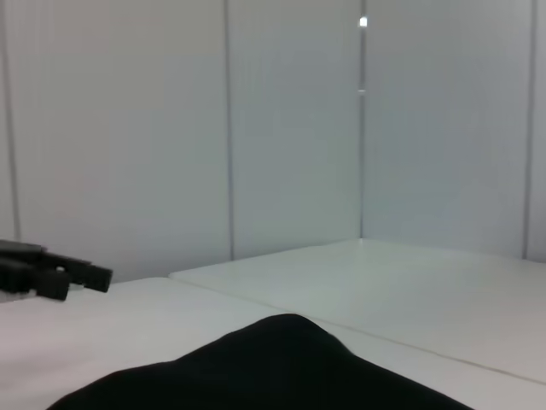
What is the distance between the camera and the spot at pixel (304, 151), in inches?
45.1 inches
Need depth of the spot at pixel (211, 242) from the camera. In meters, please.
1.029 meters
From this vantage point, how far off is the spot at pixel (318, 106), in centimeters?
115.6 centimeters
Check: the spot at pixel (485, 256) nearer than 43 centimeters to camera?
no
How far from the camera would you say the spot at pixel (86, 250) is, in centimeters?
89.3 centimeters
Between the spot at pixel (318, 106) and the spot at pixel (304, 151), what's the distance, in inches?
4.2 inches
